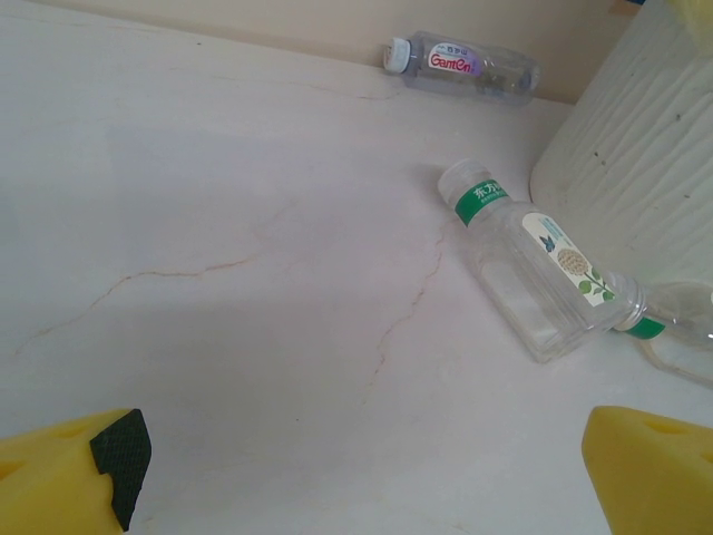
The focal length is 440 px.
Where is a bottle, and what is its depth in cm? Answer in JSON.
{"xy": [437, 64], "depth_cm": 45.5}
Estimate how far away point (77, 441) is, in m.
0.076
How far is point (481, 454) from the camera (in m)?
0.251
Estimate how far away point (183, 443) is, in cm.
20.9
